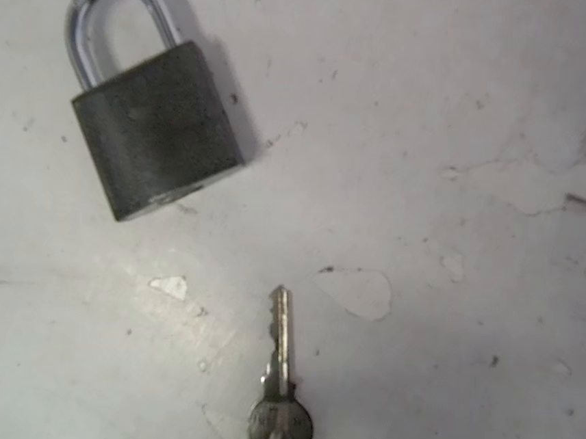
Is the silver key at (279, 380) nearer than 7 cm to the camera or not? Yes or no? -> no
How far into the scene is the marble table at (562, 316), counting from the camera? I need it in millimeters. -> 105 mm
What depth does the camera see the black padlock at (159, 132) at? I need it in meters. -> 0.100 m
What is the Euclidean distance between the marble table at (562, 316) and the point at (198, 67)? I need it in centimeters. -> 9.7 cm
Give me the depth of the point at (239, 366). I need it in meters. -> 0.115 m
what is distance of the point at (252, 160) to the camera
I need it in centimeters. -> 11.1 cm
